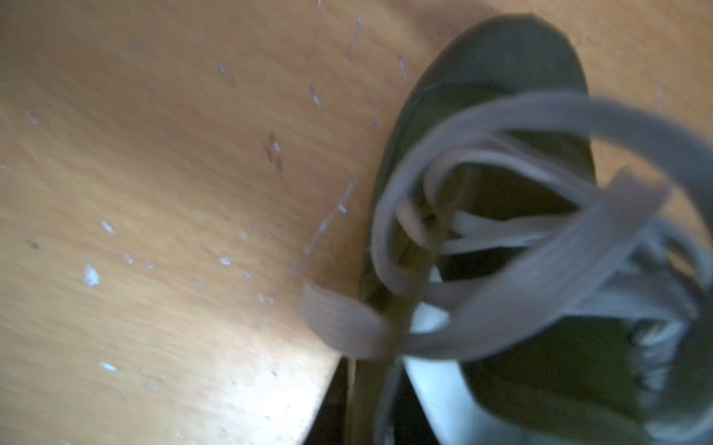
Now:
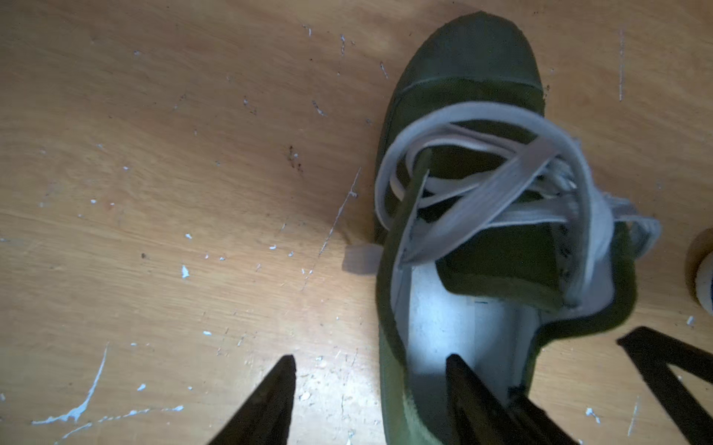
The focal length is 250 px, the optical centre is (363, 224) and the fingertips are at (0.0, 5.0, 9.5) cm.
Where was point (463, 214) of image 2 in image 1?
[524, 286]
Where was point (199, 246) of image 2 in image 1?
[121, 244]
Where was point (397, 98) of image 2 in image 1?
[417, 100]
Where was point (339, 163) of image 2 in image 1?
[331, 167]
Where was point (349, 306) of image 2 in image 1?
[316, 353]
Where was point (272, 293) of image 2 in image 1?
[213, 323]
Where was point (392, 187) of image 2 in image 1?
[399, 214]
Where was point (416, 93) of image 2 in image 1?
[442, 97]
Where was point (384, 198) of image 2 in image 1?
[388, 233]
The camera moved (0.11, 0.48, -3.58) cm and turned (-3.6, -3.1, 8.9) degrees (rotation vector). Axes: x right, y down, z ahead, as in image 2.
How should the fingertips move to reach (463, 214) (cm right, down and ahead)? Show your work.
In image 1: (524, 286)
Lens distortion: small
With the camera's turn undone = (524, 286) rotated by (3.6, 3.1, -8.9) degrees = (549, 244)
Shift in x = 549 - 463 = 86 px
Pixels from centre = 549 - 363 = 186 px
Depth = (focal length * move right - pixels from centre * move ahead) / shift = (250 * 0.11 - 186 * (-3.58)) / 86 = (27.5 - (-665.88)) / 86 = 693.38 / 86 = 8.1 cm
Right of the camera = (x - centre x) * depth / focal length = (463 - 363) * 8.1 / 250 = 3.2 cm
Down from the camera = (y - centre y) * depth / focal length = (214 - 224) * 8.1 / 250 = -0.3 cm
From the fingertips = (right, down, depth) - fingertips = (3.2, -0.3, 8.1) - (0.0, 5.0, 9.5) = (3.2, -5.3, -1.4) cm
If I closed now, would that point be between the fingertips? no
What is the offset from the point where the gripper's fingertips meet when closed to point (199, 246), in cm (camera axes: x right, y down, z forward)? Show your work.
In image 1: (121, 244)
Lens distortion: small
With the camera's turn undone = (121, 244) rotated by (3.6, 3.1, -8.9) degrees = (152, 262)
Shift in x = 152 - 199 = -47 px
Pixels from centre = 152 - 363 = -211 px
Depth = (focal length * move right - pixels from centre * move ahead) / shift = (250 * 0.11 - (-211) * (-3.58)) / (-47) = (27.5 - 755.38) / (-47) = -727.88 / (-47) = 15.5 cm
Right of the camera = (x - centre x) * depth / focal length = (199 - 363) * 15.5 / 250 = -10.2 cm
Down from the camera = (y - centre y) * depth / focal length = (246 - 224) * 15.5 / 250 = 1.4 cm
From the fingertips = (right, down, depth) - fingertips = (-10.2, 1.4, 15.5) - (0.0, 5.0, 9.5) = (-10.2, -3.6, 6.0) cm
If I closed now, would that point be between the fingertips? no
